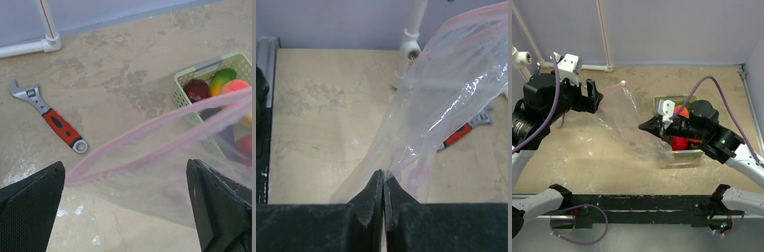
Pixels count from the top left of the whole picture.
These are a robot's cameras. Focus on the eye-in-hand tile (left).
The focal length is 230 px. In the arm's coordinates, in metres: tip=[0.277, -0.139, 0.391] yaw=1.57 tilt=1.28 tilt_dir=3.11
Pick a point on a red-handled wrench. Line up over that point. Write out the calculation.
Red-handled wrench: at (52, 116)
Where the gripper would land: (117, 211)
Offset right in the picture ≈ -0.160 m
Offset up in the picture ≈ 0.203 m
Picture right, in the arm's axes = (cos(yaw), sin(yaw)) = (cos(1.57), sin(1.57)) = (0.001, 1.000)
Picture up, in the arm's axes = (-sin(yaw), cos(yaw)) = (-1.000, 0.001)
Move = offset right × picture right + offset up × picture up = -0.160 × (0.001, 1.000) + 0.203 × (-1.000, 0.001) = (-0.203, -0.160) m
Target = tip + move = (0.277, -0.139) + (-0.203, -0.160) = (0.074, -0.299) m
Length of the move = √((-0.203)² + (-0.160)²) = 0.258 m
Lined up already (within 0.02 m)? 0.258 ≥ 0.02, so no
